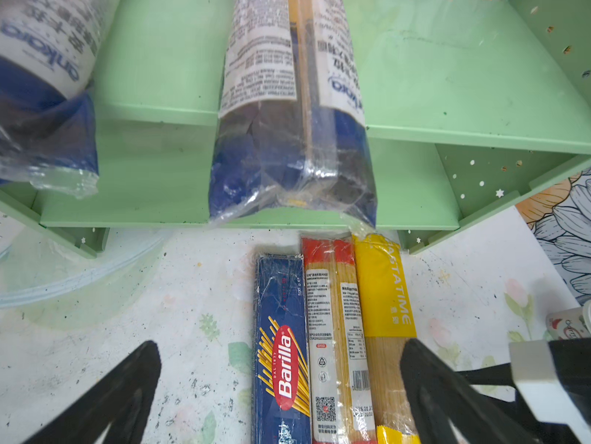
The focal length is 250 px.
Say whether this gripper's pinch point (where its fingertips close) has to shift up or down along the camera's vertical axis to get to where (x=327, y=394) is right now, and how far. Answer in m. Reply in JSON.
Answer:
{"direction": "down", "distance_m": 0.152}

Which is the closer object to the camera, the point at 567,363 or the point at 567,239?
the point at 567,363

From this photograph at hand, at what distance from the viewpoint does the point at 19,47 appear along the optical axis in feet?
0.288

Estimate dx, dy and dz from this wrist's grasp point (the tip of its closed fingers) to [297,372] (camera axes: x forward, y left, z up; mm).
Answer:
(213, -8, -122)

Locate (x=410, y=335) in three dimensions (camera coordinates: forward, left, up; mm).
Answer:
(369, -162, -149)

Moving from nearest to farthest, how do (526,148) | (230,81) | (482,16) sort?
(230,81) < (526,148) < (482,16)

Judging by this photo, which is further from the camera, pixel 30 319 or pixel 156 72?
pixel 30 319

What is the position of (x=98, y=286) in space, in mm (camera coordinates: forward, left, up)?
(329, 271, -83)

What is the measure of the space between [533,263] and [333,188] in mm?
608

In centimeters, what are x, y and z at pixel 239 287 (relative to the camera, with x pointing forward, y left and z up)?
(37.1, 8.5, -9.1)

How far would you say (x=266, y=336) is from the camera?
0.320 meters

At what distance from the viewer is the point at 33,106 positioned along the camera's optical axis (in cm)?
8.7

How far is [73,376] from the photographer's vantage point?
0.950 ft

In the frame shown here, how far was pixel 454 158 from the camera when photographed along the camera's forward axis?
0.360 meters

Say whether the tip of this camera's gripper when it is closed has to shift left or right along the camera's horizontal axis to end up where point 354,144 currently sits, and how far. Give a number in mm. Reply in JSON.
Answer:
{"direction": "right", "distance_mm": 32}

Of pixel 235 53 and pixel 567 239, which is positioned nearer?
pixel 235 53

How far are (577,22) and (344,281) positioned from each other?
1.115 ft

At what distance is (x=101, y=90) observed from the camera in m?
0.126

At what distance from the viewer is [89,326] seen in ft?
1.022

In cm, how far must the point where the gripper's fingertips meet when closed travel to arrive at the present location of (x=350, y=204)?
6.7

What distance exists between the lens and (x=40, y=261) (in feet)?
1.066

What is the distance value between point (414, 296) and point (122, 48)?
18.38 inches

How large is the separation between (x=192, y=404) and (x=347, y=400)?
191mm

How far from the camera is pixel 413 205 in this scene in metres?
0.338

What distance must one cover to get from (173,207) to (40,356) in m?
0.244

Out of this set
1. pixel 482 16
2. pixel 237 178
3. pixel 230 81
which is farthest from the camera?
pixel 482 16

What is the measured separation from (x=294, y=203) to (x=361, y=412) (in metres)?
0.313
